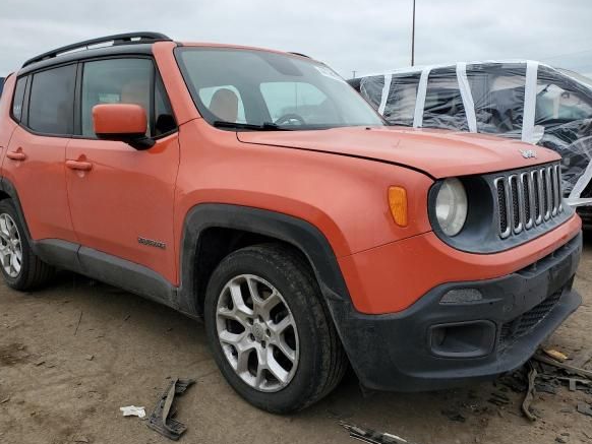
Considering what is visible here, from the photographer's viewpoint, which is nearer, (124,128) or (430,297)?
(430,297)

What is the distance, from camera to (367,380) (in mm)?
2116

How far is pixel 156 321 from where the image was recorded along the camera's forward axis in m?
3.67

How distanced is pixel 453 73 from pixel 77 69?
4747 millimetres

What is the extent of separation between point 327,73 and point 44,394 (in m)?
2.72

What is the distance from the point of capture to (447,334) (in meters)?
2.09

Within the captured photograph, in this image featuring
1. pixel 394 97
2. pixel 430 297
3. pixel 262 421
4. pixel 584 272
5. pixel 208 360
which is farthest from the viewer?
pixel 394 97

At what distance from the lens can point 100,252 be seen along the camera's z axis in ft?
10.8

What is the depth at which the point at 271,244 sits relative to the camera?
7.90 ft

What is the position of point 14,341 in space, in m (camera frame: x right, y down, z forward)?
(-1.86, 0.79, 3.36)

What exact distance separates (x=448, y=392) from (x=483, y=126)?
4.42 metres

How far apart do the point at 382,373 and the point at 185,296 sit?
3.82 ft

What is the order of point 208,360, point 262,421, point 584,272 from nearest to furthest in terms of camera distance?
point 262,421, point 208,360, point 584,272

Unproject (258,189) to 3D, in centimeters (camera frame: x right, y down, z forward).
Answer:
(-16, -14, 227)

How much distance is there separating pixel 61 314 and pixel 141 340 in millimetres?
891

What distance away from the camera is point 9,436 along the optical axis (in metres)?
2.33

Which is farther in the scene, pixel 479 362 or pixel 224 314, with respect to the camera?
pixel 224 314

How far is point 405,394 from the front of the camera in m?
2.69

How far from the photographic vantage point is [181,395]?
105 inches

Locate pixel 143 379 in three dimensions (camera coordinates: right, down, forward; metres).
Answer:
(-0.85, 0.88, 2.85)

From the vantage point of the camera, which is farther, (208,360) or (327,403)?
(208,360)

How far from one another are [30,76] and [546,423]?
4269mm

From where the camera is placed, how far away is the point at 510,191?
2.22 metres
